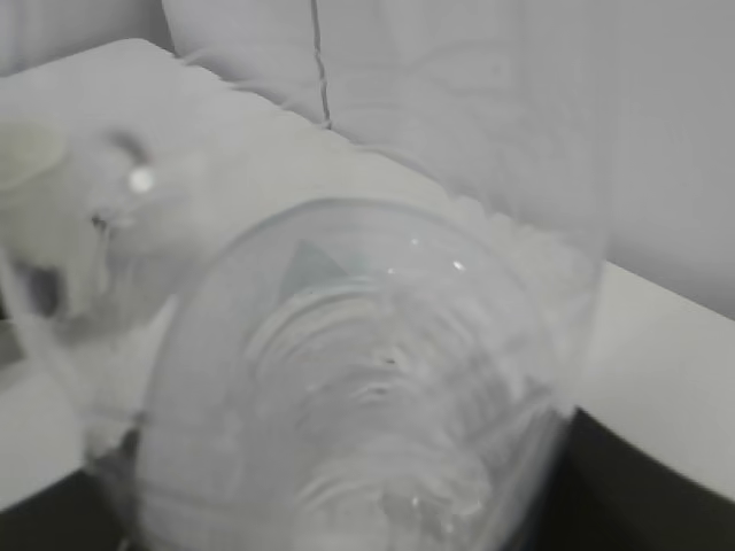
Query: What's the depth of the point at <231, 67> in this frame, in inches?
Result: 23.4
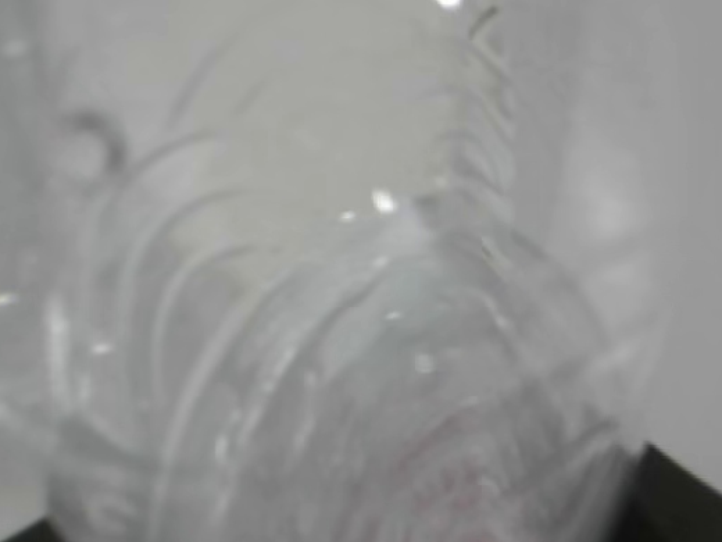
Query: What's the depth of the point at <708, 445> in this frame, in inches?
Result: 11.3
